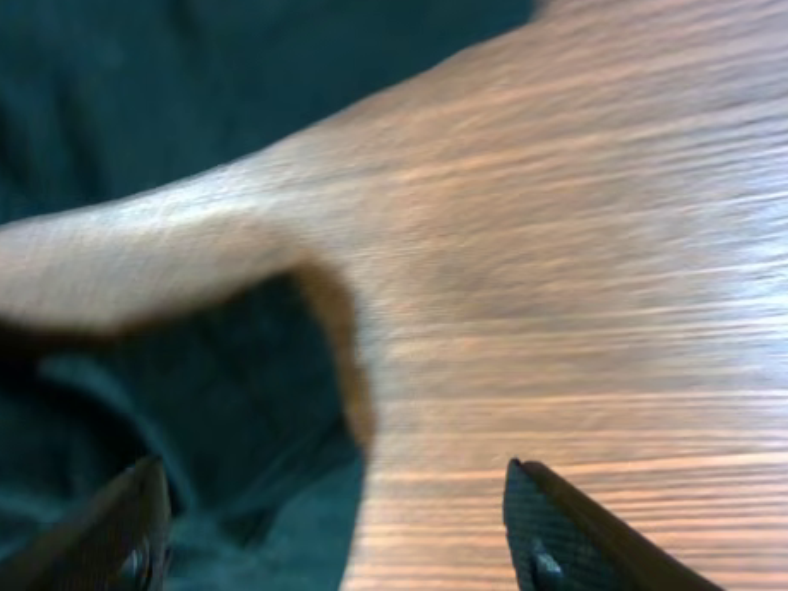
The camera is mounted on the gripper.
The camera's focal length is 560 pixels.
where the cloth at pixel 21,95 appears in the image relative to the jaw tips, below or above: above
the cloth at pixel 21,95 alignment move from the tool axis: 3.0 inches to the left, 2.3 inches up
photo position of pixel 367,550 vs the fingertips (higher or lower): lower
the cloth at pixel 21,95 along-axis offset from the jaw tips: 2.5 inches
